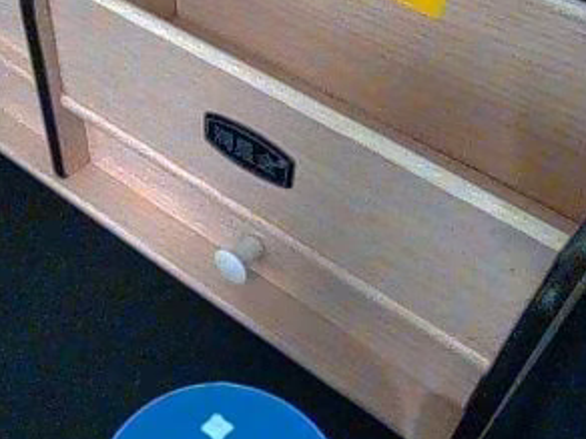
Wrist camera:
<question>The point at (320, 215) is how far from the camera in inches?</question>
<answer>8.3</answer>
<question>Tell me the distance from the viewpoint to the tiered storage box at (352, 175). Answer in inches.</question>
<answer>7.6</answer>
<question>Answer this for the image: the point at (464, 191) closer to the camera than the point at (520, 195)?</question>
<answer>Yes.</answer>
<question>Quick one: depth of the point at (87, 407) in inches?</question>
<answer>9.1</answer>
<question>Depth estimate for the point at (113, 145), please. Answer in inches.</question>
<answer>10.4</answer>
